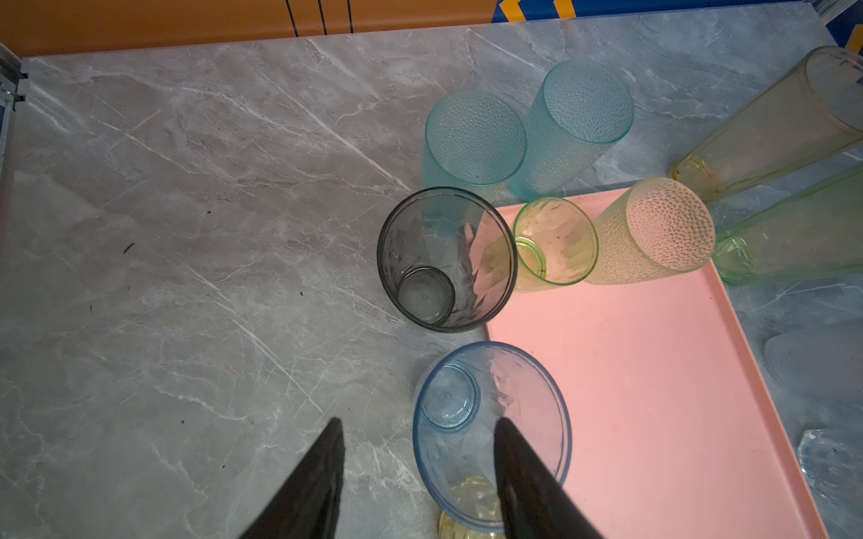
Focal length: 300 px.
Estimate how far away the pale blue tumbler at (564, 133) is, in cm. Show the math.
True size ≈ 7.0 cm
Edges: (534, 97), (590, 163)
Size in the image = √((590 - 534)² + (163 - 97)²) = 87 px
Distance = focal length × true size / size in the image = 300 × 7.0 / 87 = 24.1 cm
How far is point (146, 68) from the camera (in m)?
0.346
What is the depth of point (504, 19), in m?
0.441
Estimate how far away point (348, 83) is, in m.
0.367
